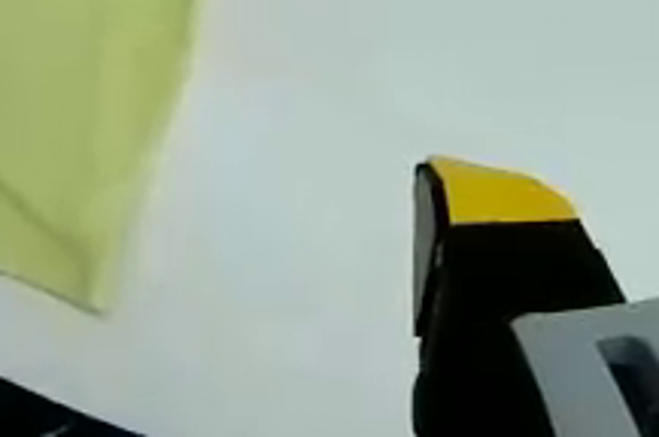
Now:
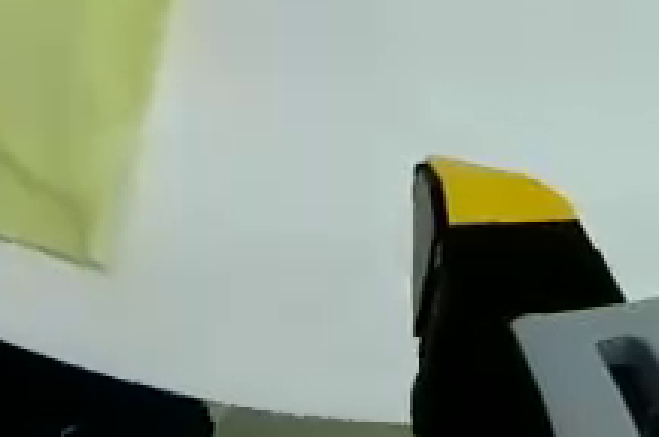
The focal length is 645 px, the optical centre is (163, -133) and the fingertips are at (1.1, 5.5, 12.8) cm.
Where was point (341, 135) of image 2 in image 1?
[352, 184]
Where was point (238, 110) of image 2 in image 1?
[251, 155]
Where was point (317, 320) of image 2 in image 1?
[318, 376]
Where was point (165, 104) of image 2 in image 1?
[179, 145]
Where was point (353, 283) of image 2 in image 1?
[356, 341]
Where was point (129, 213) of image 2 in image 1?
[134, 258]
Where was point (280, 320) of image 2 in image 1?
[281, 374]
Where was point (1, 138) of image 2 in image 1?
[6, 171]
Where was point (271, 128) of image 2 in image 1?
[283, 175]
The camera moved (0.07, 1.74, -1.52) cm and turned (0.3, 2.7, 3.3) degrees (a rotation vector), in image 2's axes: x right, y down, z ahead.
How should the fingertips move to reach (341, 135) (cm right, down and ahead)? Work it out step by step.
Match in image 1: (352, 184)
Lens distortion: too large to triangulate
Depth by eye ≈ 25.1 cm
Right of the camera ≈ 7.6 cm
Down from the camera ≈ 11.4 cm
Offset = (right, down, depth) − fingertips = (7.6, 11.4, 25.1) − (1.1, 5.5, 12.8) = (6.5, 5.9, 12.3) cm
Is that point where the fingertips would close? no
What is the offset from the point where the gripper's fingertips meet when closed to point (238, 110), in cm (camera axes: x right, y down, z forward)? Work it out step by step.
Match in image 1: (251, 155)
Lens distortion: too large to triangulate
Depth by eye ≈ 27.3 cm
Right of the camera ≈ 3.3 cm
Down from the camera ≈ 10.9 cm
Offset = (right, down, depth) − fingertips = (3.3, 10.9, 27.3) − (1.1, 5.5, 12.8) = (2.2, 5.4, 14.5) cm
Is that point where the fingertips would close? no
